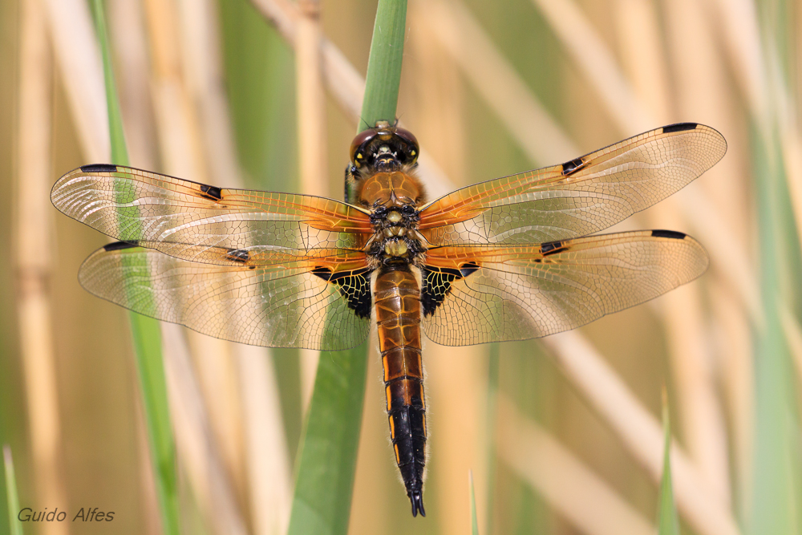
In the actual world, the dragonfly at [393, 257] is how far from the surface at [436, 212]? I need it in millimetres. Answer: 7 millimeters
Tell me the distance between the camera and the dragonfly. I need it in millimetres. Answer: 69 millimeters
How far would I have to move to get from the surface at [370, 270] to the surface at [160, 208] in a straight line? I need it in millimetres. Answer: 23 millimeters
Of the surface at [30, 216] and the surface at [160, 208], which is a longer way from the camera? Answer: The surface at [30, 216]
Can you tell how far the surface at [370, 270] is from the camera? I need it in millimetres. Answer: 70 millimeters
